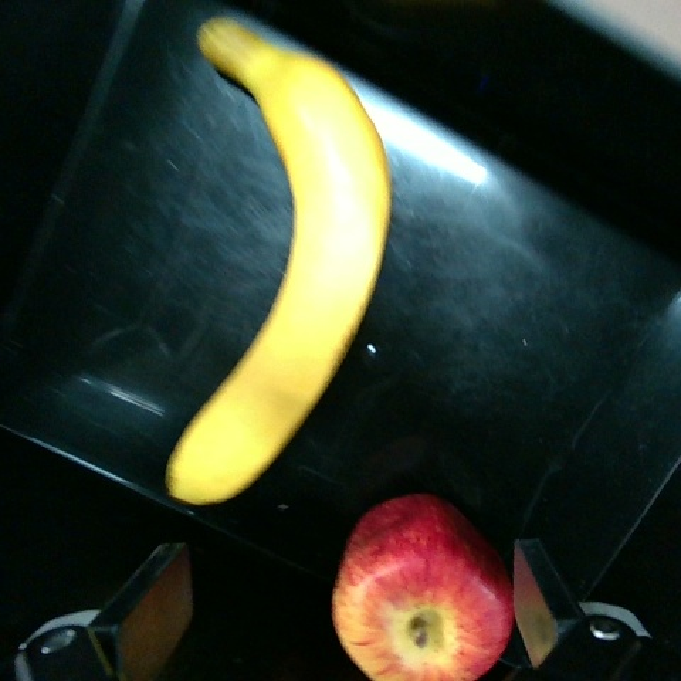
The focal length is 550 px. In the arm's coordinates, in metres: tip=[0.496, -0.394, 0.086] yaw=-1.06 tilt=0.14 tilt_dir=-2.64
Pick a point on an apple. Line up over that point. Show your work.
Apple: at (422, 595)
Spot straight below the gripper: (367, 440)
Offset right in the image ≈ 0.021 m
Offset up in the image ≈ -0.035 m
Image right, in the arm's axes = (cos(yaw), sin(yaw)) = (cos(-1.06), sin(-1.06)) = (0.489, -0.872)
Image up, in the arm's axes = (-sin(yaw), cos(yaw)) = (0.872, 0.489)
Move = offset right × image right + offset up × image up = 0.021 × (0.489, -0.872) + (-0.035) × (0.872, 0.489) = (-0.020, -0.035) m
Goal = tip + move = (0.496, -0.394) + (-0.020, -0.035) = (0.476, -0.429) m
Distance to move = √((-0.020)² + (-0.035)²) = 0.040 m
Lined up before moving (within 0.02 m)? 0.040 ≥ 0.02, so no
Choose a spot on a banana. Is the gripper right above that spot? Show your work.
Banana: at (327, 141)
Spot straight below the gripper: (367, 440)
Offset right in the image ≈ -0.009 m
Offset up in the image ≈ 0.124 m
Image right, in the arm's axes = (cos(yaw), sin(yaw)) = (cos(-1.06), sin(-1.06)) = (0.489, -0.872)
Image up, in the arm's axes = (-sin(yaw), cos(yaw)) = (0.872, 0.489)
Move = offset right × image right + offset up × image up = -0.009 × (0.489, -0.872) + 0.124 × (0.872, 0.489) = (0.104, 0.068) m
Goal = tip + move = (0.496, -0.394) + (0.104, 0.068) = (0.600, -0.326) m
Distance to move = √(0.104² + 0.068²) = 0.124 m
Lined up (within 0.02 m)? 0.124 ≥ 0.02, so no
